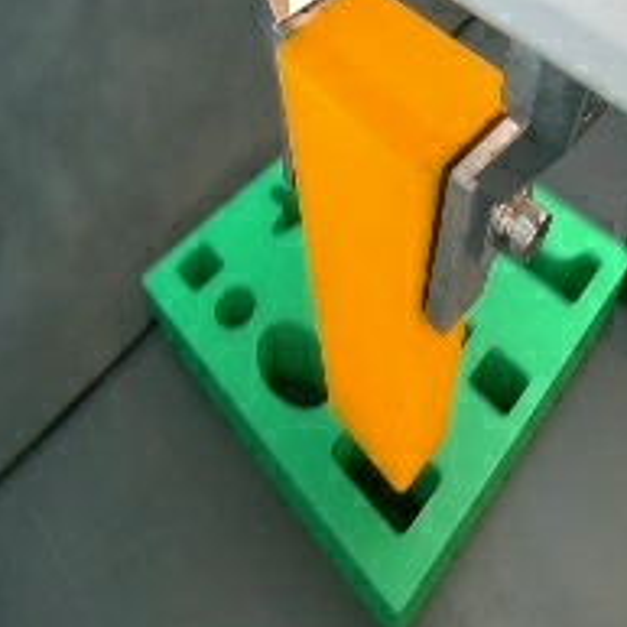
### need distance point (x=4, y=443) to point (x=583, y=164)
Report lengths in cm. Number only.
47.1

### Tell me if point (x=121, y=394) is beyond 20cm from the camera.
yes

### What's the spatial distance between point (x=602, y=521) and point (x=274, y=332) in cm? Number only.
21.2

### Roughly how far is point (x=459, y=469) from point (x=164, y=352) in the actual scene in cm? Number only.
22.4

